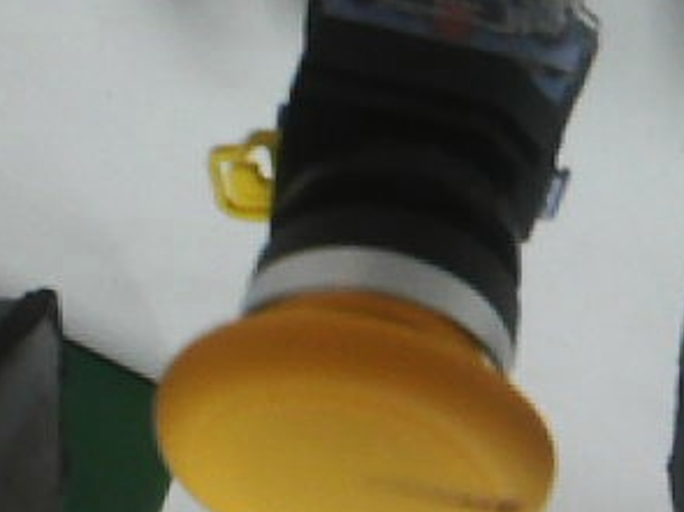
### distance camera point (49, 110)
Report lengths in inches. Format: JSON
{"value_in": 7.0}

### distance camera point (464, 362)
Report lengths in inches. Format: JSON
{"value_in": 3.7}

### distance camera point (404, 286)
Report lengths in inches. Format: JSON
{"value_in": 4.0}

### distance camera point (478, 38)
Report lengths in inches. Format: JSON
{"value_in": 4.8}

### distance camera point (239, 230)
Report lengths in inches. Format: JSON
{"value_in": 7.4}

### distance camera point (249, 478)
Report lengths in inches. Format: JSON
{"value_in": 4.0}

